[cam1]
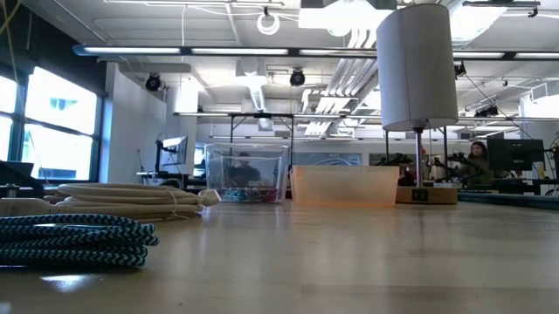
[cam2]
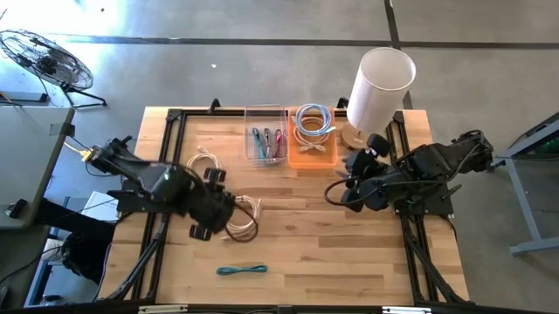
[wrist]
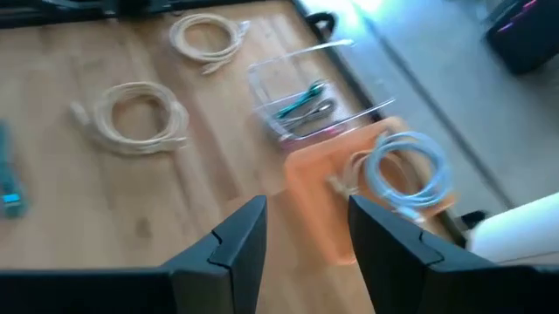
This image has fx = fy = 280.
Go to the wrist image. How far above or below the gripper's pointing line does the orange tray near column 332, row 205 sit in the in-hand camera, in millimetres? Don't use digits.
two hundred one millimetres down
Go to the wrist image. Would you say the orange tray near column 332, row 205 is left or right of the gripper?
right
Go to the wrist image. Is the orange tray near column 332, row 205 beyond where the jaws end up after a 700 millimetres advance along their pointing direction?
no
